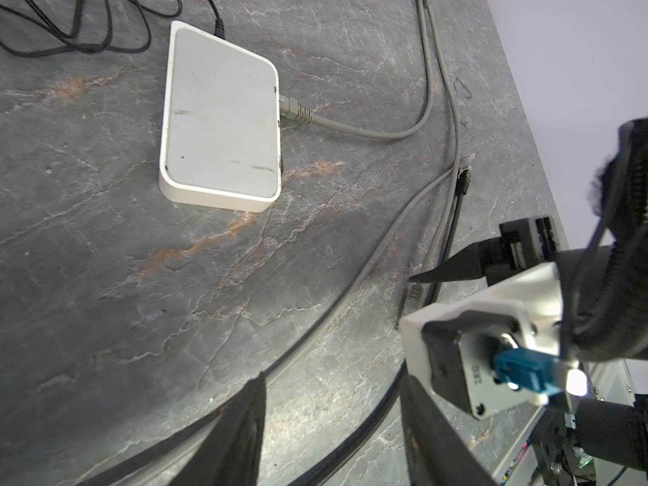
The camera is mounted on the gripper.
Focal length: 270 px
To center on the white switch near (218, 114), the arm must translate left.
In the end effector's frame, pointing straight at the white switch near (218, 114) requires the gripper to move up.
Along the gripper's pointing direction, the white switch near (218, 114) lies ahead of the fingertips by 12 centimeters.
